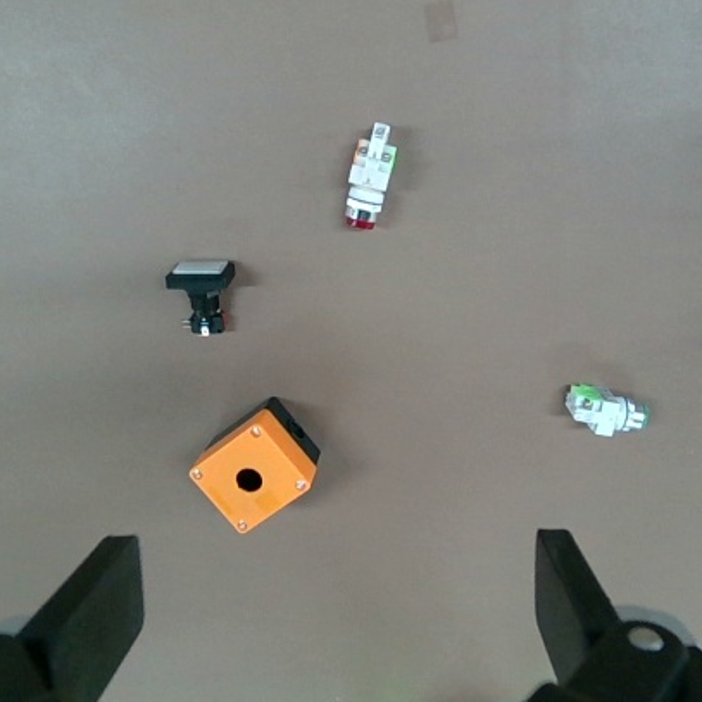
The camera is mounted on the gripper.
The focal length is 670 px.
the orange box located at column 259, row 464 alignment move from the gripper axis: 9.2cm left, 10.8cm down.
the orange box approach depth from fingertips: 37.1cm.
